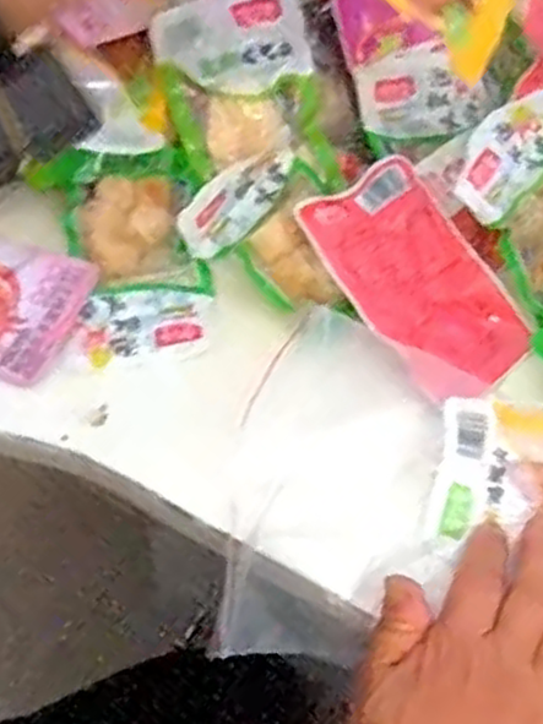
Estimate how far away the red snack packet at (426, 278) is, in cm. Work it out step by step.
Endpoints: (347, 189), (495, 384)
Actual size: about 13.5 cm
Size in the image = sqrt((495 - 347)^2 + (384 - 189)^2) = 245 px
Focal length: about 870 px
Depth = focal length * actual size / size in the image = 870 * 13.5 / 245 = 47.9 cm
